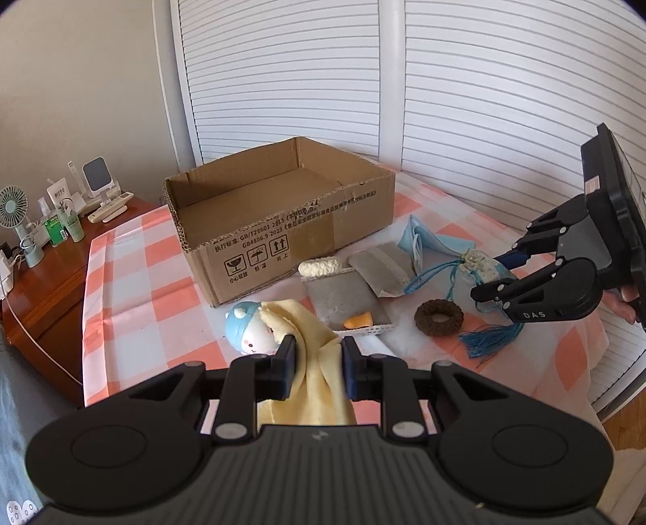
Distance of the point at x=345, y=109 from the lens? 586 mm.
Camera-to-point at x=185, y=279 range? 331 mm.
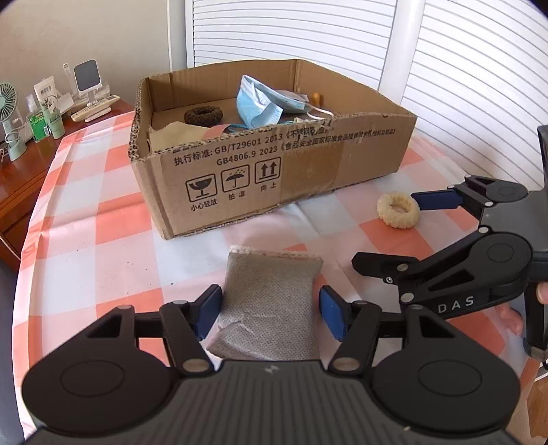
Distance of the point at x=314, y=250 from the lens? 186 mm.
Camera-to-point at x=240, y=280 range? 146 mm.
